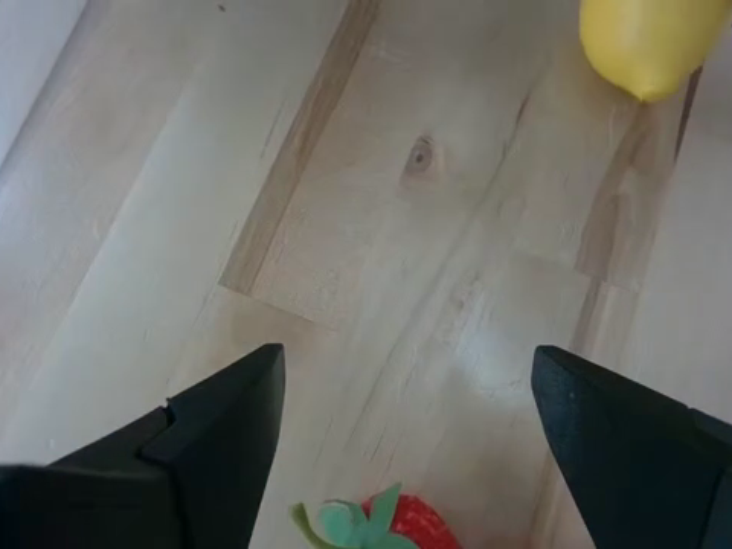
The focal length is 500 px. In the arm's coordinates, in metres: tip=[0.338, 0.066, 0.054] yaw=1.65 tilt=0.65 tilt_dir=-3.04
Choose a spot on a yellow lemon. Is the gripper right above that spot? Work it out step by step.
Yellow lemon: pixel (647, 37)
Where the gripper would land: (400, 387)
Error right in the image: about 0.076 m
Error up in the image: about 0.102 m
Image right, in the arm's axes = (cos(yaw), sin(yaw)) = (cos(1.65), sin(1.65)) = (-0.079, 0.997)
Image up, in the arm's axes = (-sin(yaw), cos(yaw)) = (-0.997, -0.079)
Move = error right * image right + error up * image up = 0.076 * (-0.079, 0.997) + 0.102 * (-0.997, -0.079) = (-0.108, 0.068) m
New position = tip + move = (0.338, 0.066) + (-0.108, 0.068) = (0.230, 0.134) m
Distance to move = sqrt((-0.108)^2 + 0.068^2) = 0.128 m
Lined up (within 0.02 m)? 0.128 >= 0.02, so no
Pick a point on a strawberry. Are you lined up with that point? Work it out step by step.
Strawberry: pixel (394, 523)
Where the gripper would land: (400, 387)
Error right in the image: about -0.003 m
Error up in the image: about -0.039 m
Image right, in the arm's axes = (cos(yaw), sin(yaw)) = (cos(1.65), sin(1.65)) = (-0.079, 0.997)
Image up, in the arm's axes = (-sin(yaw), cos(yaw)) = (-0.997, -0.079)
Move = error right * image right + error up * image up = -0.003 * (-0.079, 0.997) + (-0.039) * (-0.997, -0.079) = (0.039, 0.000) m
New position = tip + move = (0.338, 0.066) + (0.039, 0.000) = (0.377, 0.066) m
Distance to move = sqrt(0.039^2 + 0.000^2) = 0.039 m
Lined up (within 0.02 m)? 0.039 >= 0.02, so no
